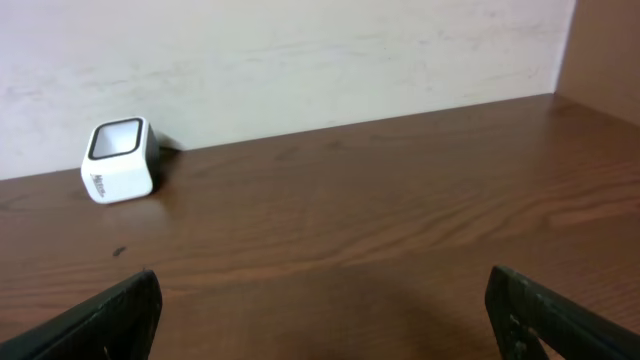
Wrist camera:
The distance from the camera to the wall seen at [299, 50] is 53.5 cm.
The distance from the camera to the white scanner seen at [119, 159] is 45.0 cm.
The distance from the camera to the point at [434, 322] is 25.7 cm.
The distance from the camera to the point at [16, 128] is 54.6 cm.
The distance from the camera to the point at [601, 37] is 52.3 cm.
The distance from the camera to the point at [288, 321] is 27.3 cm.
